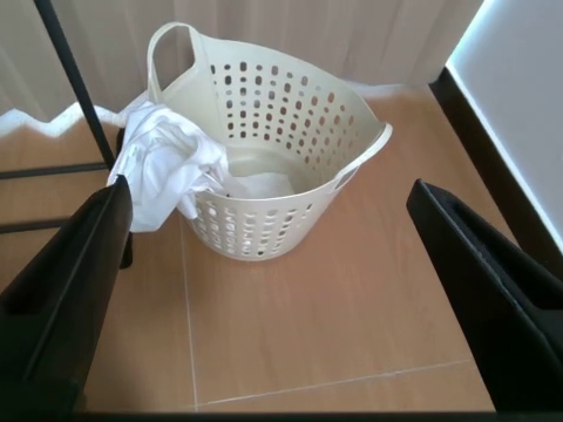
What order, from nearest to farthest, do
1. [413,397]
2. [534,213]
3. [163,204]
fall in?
[163,204], [413,397], [534,213]

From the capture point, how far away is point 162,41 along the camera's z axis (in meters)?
0.90

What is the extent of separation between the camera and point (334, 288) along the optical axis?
2.760 feet

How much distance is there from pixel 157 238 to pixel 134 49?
0.47 meters

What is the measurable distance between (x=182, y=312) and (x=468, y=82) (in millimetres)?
1039

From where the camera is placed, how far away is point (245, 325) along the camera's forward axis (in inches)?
30.38

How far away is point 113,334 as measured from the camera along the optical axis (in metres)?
0.73

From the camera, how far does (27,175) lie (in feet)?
2.96

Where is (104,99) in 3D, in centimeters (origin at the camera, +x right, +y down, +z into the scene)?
(-48.0, -30.6, 99.1)

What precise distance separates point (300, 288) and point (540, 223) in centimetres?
60.3

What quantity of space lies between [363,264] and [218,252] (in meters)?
0.33

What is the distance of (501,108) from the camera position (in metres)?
1.08

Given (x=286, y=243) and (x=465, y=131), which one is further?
(x=465, y=131)

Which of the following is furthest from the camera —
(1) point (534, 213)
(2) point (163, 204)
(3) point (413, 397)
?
(1) point (534, 213)

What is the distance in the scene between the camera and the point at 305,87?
31.89 inches

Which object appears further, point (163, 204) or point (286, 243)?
point (286, 243)

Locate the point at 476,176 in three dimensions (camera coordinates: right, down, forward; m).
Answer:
(0.520, -0.093, 1.070)

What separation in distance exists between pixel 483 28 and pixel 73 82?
1.06 meters

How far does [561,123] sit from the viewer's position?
93.3 centimetres

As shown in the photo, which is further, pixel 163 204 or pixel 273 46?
pixel 273 46

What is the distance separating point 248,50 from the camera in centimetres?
78.9

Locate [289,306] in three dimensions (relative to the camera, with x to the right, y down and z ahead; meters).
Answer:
(0.015, 0.200, 0.805)

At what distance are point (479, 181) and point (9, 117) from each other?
1315mm
